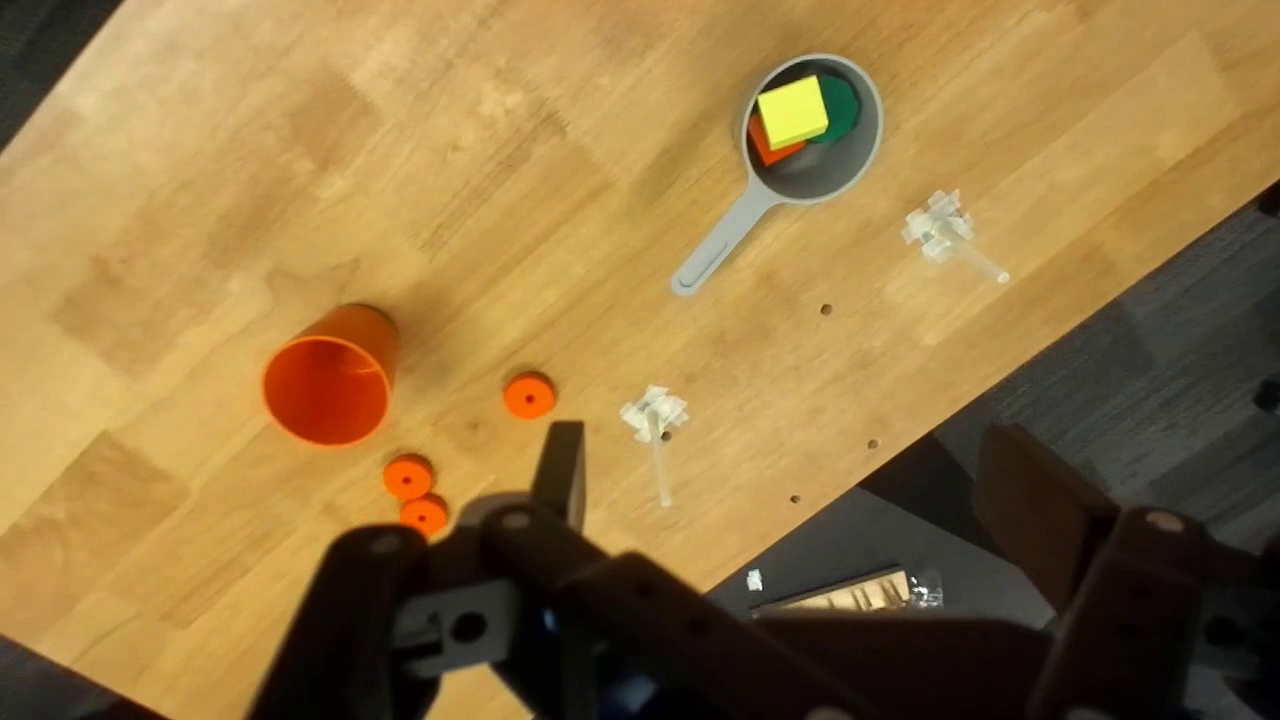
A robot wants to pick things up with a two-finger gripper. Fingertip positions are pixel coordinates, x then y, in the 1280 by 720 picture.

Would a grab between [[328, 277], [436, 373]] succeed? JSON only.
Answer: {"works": false, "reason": "slips"}

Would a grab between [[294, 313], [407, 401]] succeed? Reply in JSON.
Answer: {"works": true}

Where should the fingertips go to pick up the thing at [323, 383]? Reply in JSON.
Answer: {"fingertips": [[270, 338], [402, 407]]}

